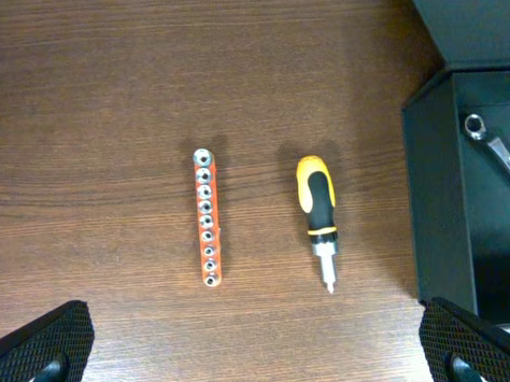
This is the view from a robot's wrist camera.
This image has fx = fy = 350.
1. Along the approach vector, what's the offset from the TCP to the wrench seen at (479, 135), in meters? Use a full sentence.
The wrench seen at (479, 135) lies ahead of the gripper tips, along the gripper axis, by 0.238 meters.
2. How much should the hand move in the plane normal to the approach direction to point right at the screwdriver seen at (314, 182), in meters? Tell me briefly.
Shift 0.046 meters to the right and 0.046 meters down.
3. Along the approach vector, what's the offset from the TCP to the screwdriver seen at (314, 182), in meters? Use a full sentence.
The screwdriver seen at (314, 182) lies ahead of the gripper tips, along the gripper axis, by 0.195 meters.
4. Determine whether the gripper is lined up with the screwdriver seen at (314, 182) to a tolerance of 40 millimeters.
no
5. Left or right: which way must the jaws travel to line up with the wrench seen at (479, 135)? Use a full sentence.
With the gripper as reference, the wrench seen at (479, 135) sits to the right.
